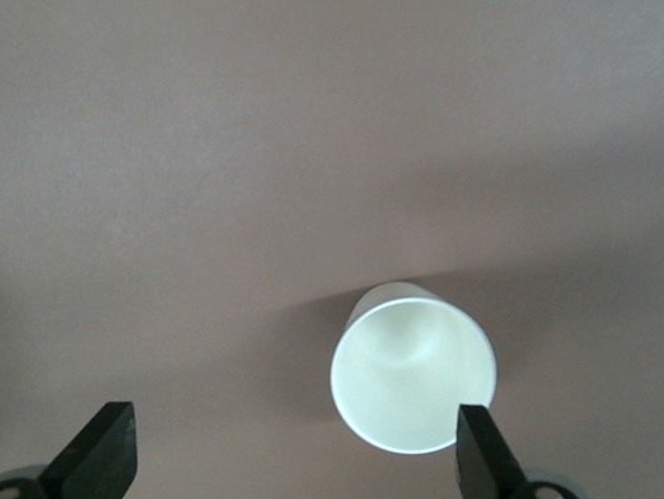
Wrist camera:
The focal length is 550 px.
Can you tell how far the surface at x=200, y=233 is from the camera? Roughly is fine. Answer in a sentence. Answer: Looking through the camera, the surface at x=200, y=233 is about 34 centimeters away.
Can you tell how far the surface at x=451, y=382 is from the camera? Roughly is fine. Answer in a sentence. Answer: Looking through the camera, the surface at x=451, y=382 is about 30 centimeters away.
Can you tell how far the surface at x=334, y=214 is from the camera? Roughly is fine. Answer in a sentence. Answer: Looking through the camera, the surface at x=334, y=214 is about 33 centimeters away.
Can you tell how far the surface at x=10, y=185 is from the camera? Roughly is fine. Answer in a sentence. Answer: Looking through the camera, the surface at x=10, y=185 is about 33 centimeters away.
